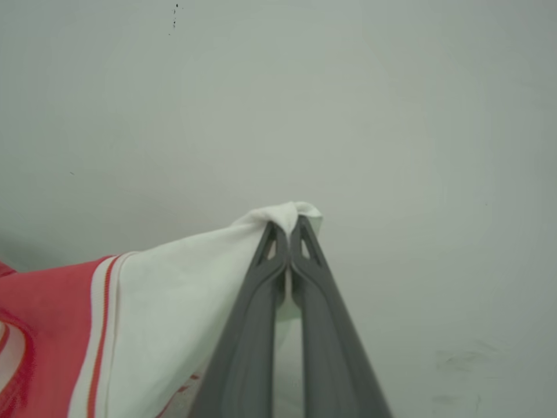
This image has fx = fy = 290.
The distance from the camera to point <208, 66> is 46 centimetres.
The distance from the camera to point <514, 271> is 42 centimetres.
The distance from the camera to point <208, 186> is 52 centimetres.
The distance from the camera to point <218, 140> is 49 centimetres.
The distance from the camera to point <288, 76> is 43 centimetres.
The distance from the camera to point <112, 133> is 55 centimetres.
